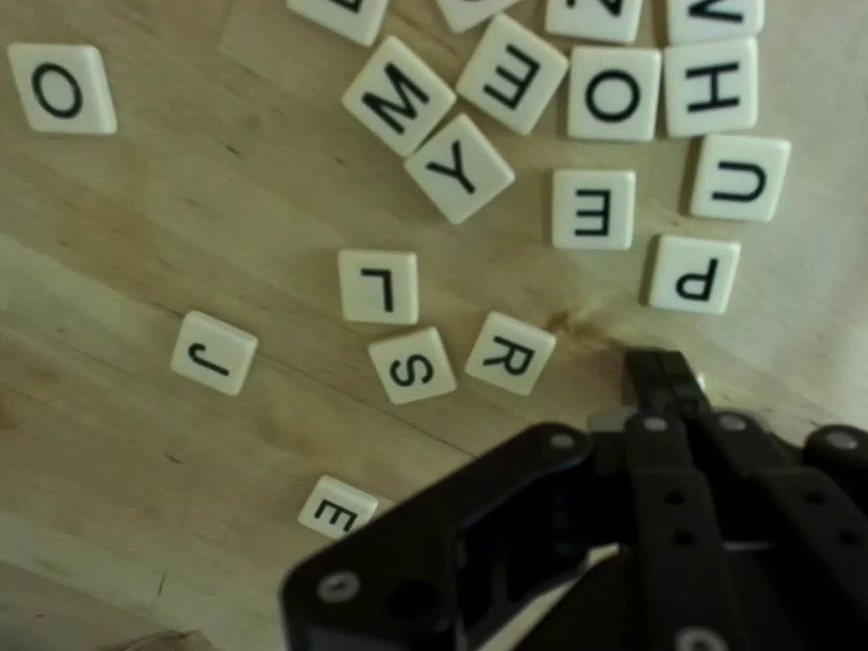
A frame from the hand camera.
Input: Before I do anything, I need to know how wide the letter block at <512, 351> is. I need it in mm. No need to be exact. Number only.
Output: 19
Input: Find the distance between the letter block at <512, 351> and the camera. I need it in mm. No need to be exact. Number only.
Output: 169
